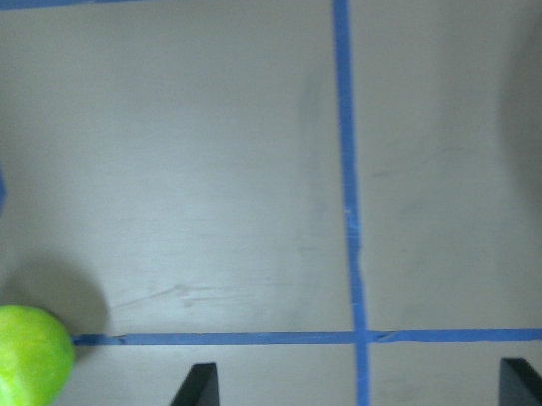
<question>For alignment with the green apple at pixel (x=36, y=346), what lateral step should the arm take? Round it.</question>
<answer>Left by 0.21 metres.</answer>
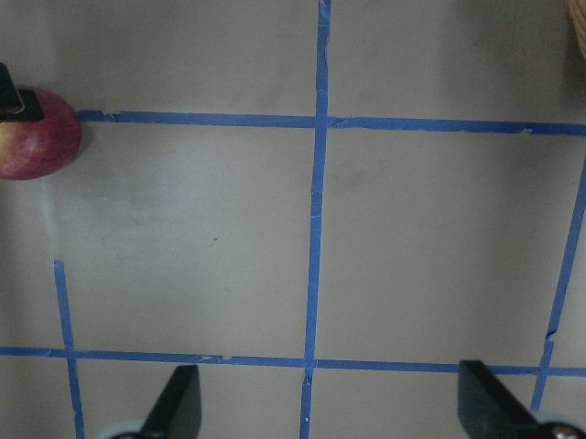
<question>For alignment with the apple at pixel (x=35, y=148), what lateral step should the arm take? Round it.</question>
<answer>Left by 0.21 metres.</answer>
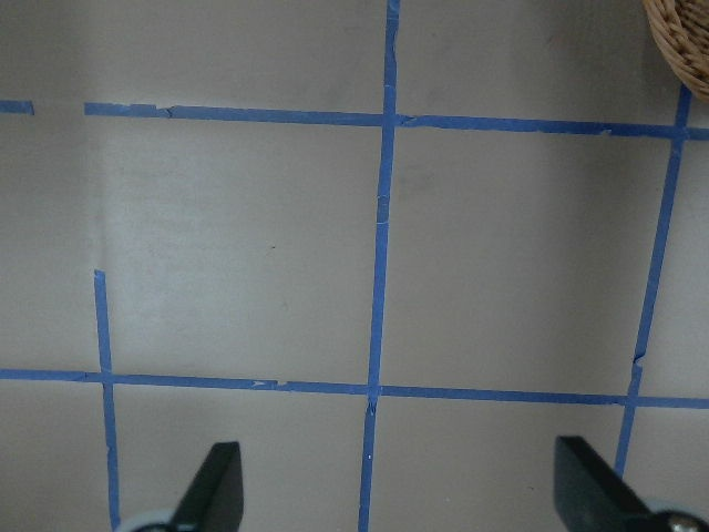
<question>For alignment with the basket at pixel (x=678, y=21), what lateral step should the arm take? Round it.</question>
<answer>Right by 0.20 metres.</answer>
